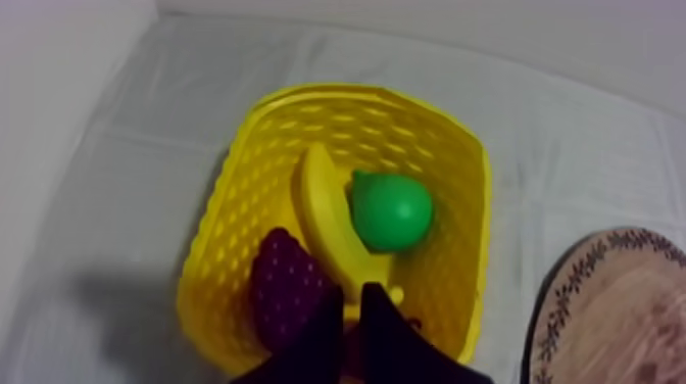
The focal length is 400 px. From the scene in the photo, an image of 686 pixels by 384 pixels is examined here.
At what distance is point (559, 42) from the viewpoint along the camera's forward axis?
0.465 meters

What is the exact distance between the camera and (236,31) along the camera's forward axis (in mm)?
512

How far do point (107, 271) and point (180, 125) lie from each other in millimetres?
189

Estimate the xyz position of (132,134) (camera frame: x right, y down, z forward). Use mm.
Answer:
(-257, -75, 429)

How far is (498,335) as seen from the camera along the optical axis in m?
0.346

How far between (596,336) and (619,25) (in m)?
0.407

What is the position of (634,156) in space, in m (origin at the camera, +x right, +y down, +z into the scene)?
(0.425, -0.057, 0.458)

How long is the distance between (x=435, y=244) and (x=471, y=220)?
49mm

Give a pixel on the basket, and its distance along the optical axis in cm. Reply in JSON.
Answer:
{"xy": [450, 163], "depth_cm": 33.5}

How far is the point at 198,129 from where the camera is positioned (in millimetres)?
432

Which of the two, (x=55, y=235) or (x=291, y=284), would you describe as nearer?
(x=291, y=284)

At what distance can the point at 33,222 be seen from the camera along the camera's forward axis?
1.166 feet

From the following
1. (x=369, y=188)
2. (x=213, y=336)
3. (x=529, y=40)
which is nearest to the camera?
(x=213, y=336)

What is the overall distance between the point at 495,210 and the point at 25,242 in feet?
1.756

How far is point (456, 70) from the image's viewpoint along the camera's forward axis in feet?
1.612

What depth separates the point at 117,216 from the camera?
38.0 cm

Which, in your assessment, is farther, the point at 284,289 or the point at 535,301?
the point at 535,301

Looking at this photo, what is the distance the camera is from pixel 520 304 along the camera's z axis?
36.1cm
